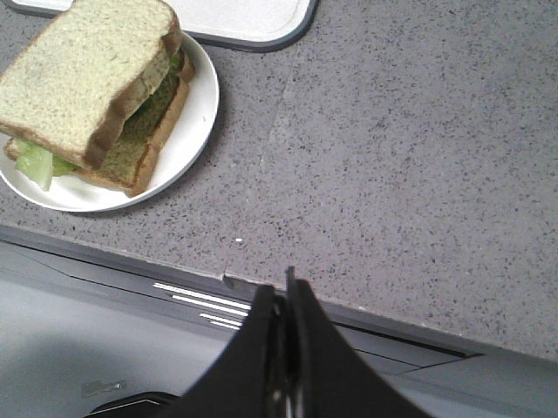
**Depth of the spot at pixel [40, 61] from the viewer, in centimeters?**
30.7 cm

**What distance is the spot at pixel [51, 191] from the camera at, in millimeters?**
328 mm

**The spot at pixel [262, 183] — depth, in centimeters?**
32.3 cm

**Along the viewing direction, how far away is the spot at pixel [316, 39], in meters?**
0.377 m

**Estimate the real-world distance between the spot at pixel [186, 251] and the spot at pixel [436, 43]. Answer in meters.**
0.267 m

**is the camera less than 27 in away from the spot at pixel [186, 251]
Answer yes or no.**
yes

